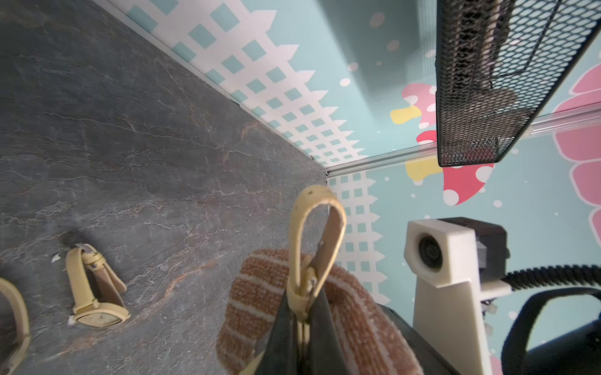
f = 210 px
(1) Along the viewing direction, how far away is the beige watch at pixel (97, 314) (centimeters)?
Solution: 18.7
